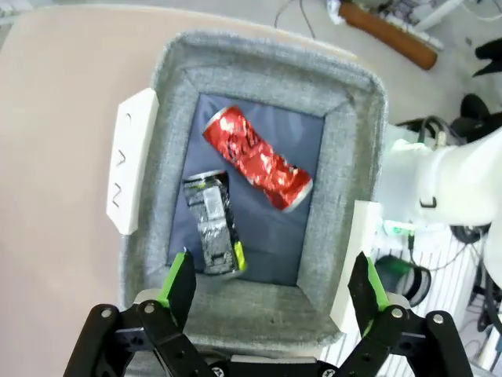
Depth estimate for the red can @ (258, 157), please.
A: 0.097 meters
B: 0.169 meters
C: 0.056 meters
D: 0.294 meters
D
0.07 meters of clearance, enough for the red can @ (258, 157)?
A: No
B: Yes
B
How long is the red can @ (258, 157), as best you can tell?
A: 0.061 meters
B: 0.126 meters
B
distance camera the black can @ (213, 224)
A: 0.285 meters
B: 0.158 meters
A
